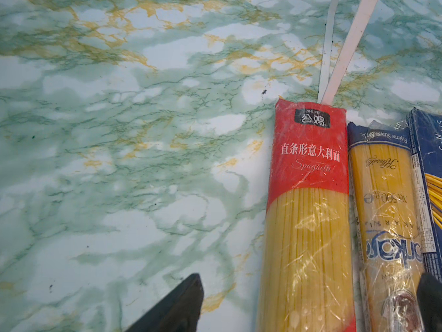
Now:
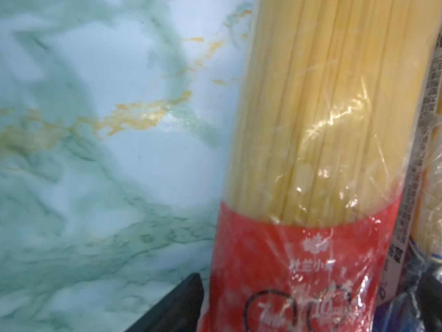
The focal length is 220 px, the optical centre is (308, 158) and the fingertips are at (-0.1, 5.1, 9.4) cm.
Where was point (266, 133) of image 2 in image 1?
[274, 298]
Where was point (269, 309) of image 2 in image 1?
out of view
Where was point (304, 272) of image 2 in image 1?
out of view
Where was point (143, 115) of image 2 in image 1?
[212, 302]
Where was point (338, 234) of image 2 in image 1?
out of view
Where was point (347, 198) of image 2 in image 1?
[320, 326]
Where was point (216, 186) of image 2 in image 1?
out of view
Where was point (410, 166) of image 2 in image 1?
[361, 297]
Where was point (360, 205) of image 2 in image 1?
[328, 329]
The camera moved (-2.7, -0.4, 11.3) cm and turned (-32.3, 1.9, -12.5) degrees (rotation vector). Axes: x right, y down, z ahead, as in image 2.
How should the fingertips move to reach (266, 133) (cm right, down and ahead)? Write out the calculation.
In image 1: (274, 298)
Lens distortion: small, but non-square pixels can throw off triangulation
Depth ≈ 7.7 cm
Right of the camera = (x - centre x) · depth / focal length = (266 - 308) · 7.7 / 220 = -1.5 cm
Down from the camera = (y - centre y) · depth / focal length = (133 - 158) · 7.7 / 220 = -0.9 cm
From the fingertips = (right, down, depth) - fingertips = (-1.5, -0.9, 7.7) - (-0.1, 5.1, 9.4) = (-1.4, -6.0, -1.7) cm
Would the fingertips close on that exact spot? no
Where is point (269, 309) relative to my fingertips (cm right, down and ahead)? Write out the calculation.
In image 1: out of view, so can't triangulate
Depth ≈ 8.0 cm
Right of the camera ≈ -1.4 cm
Down from the camera ≈ 5.2 cm
From the fingertips = (right, down, depth) - fingertips = (-1.4, 5.2, 8.0) - (-0.1, 5.1, 9.4) = (-1.3, 0.1, -1.4) cm
Would the fingertips close on that exact spot? yes
